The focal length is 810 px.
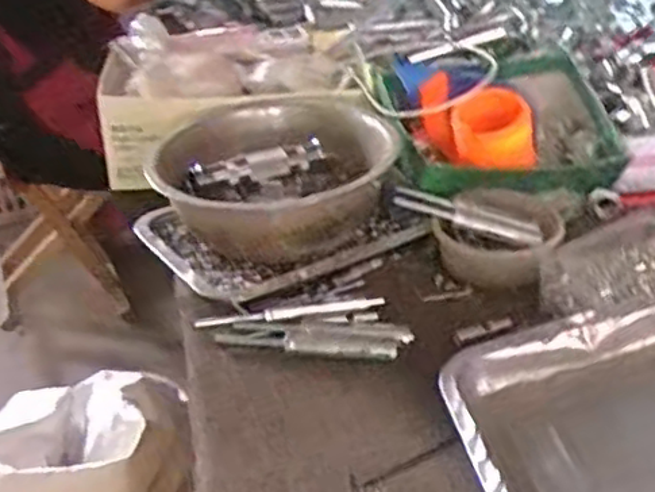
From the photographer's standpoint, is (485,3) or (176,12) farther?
(176,12)

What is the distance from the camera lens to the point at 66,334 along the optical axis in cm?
162.1

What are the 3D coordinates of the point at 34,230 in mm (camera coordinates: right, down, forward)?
(-579, -31, 1626)

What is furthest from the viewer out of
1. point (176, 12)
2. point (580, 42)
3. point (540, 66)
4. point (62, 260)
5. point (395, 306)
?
point (62, 260)

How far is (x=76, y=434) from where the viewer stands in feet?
3.552

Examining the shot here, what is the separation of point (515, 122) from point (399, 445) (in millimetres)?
346

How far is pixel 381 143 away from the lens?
77.4cm

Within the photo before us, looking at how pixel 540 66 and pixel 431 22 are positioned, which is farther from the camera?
pixel 431 22

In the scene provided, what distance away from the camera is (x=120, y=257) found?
1.541 m

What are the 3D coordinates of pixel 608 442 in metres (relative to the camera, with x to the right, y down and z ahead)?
(0.188, 0.132, 0.533)

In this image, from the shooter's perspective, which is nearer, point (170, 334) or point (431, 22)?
point (431, 22)

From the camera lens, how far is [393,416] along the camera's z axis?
576 millimetres

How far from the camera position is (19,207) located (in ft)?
5.528

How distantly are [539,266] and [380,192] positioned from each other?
0.174 m

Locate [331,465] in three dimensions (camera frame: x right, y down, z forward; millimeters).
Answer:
(3, 145, 535)

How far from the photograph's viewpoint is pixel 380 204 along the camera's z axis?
766 mm

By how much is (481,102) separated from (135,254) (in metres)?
0.928

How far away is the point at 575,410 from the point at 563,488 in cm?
6.8

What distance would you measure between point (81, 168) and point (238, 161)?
28.09 inches

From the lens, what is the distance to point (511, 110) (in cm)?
75.5

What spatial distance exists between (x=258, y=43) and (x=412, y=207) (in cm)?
29.7

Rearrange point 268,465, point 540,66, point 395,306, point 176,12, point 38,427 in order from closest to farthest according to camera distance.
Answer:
point 268,465 < point 395,306 < point 540,66 < point 38,427 < point 176,12

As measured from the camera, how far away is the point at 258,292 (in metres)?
0.672
